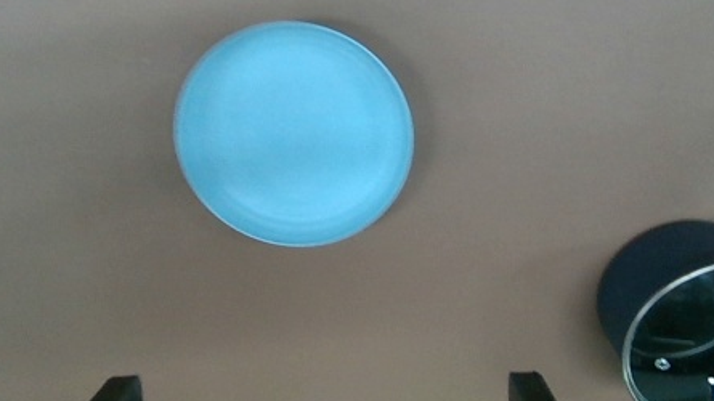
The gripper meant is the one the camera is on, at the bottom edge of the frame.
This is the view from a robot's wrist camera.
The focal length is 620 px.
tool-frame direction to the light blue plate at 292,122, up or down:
up
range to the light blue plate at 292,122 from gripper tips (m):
0.394
